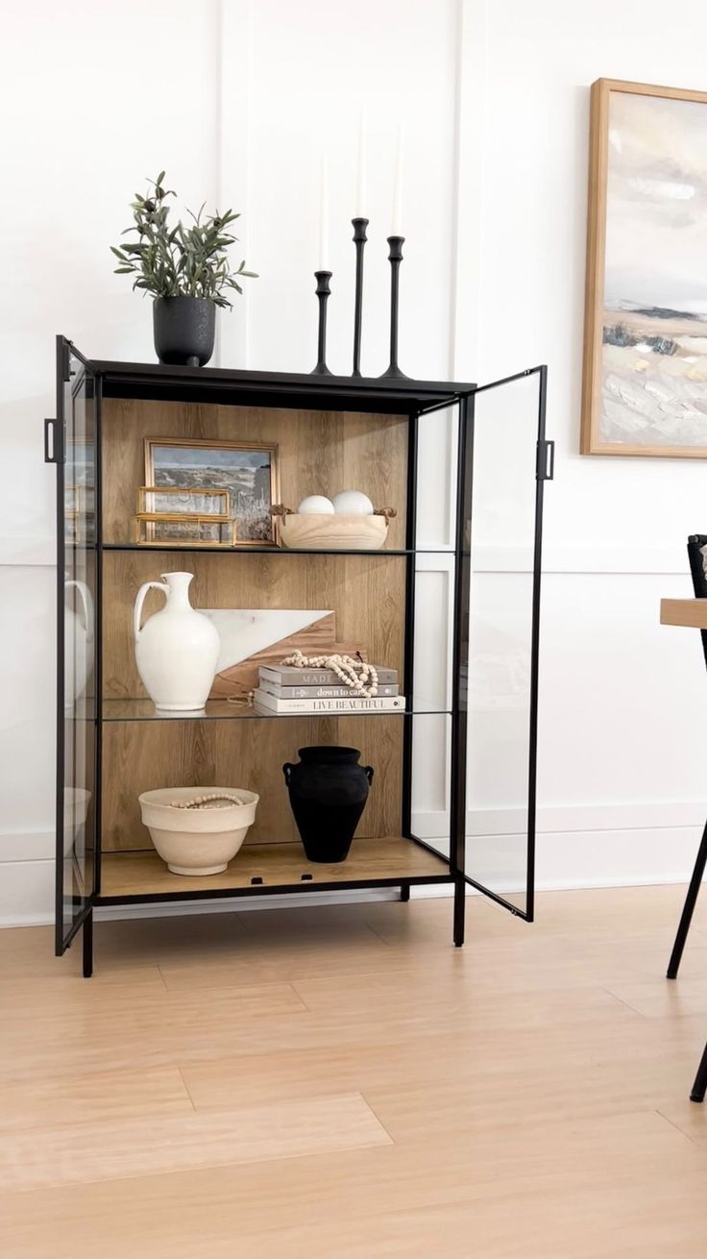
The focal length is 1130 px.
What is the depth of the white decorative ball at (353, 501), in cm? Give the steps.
Edge pixels: (333, 502), (373, 504)
True size ~ 9.6 cm
Size in the image = sqrt((373 - 333)**2 + (504 - 502)**2) = 40 px
Distance = focal length * true size / size in the image = 1130 * 9.6 / 40 = 271.2 cm
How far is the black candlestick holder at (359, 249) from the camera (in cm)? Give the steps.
Edge pixels: (359, 217), (359, 377)
True size ~ 37.7 cm
Size in the image = 377 - 217 = 160 px
Distance = focal length * true size / size in the image = 1130 * 37.7 / 160 = 266.3 cm
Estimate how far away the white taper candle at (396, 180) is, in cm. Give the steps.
Edge pixels: (397, 126), (395, 236)
True size ~ 25.1 cm
Size in the image = sqrt((397 - 395)**2 + (236 - 126)**2) = 110 px
Distance = focal length * true size / size in the image = 1130 * 25.1 / 110 = 257.8 cm
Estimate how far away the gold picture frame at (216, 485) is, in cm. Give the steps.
Edge pixels: (138, 494), (278, 494)
True size ~ 34.7 cm
Size in the image = 278 - 138 = 140 px
Distance = focal length * true size / size in the image = 1130 * 34.7 / 140 = 280.1 cm
